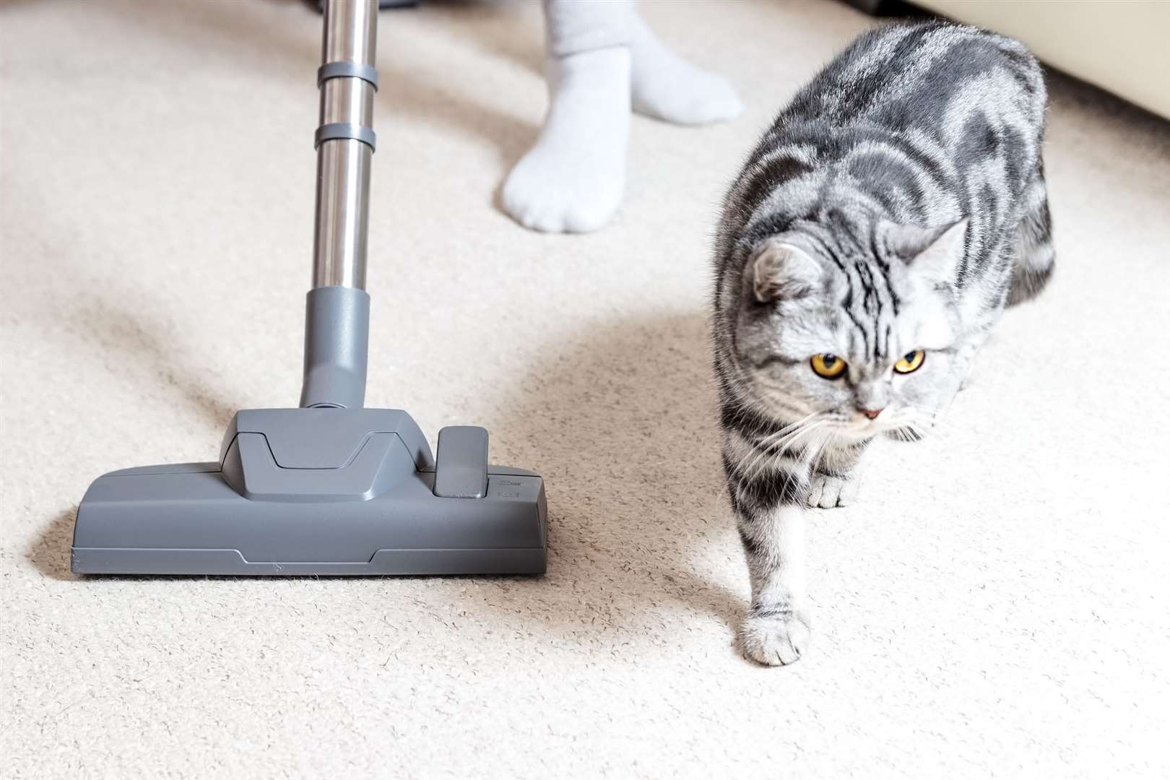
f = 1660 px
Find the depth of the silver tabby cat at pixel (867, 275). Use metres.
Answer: 0.884m
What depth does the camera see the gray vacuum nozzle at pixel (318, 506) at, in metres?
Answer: 0.940m
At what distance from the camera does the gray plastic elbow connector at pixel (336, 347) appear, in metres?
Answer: 1.017m
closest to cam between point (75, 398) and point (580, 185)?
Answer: Point (75, 398)
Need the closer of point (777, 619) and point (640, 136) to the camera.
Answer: Point (777, 619)
